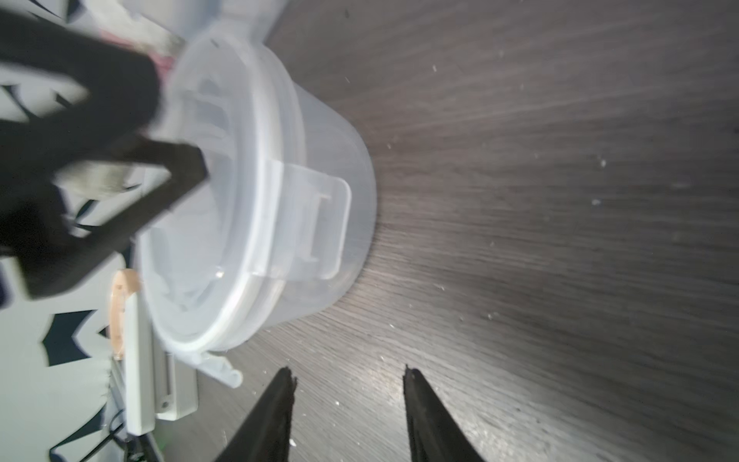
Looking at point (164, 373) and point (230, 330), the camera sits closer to point (230, 330).
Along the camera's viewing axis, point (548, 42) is 11.4 cm out.
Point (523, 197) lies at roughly 11.7 cm from the camera.
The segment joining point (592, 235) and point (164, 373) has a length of 39.4 cm.
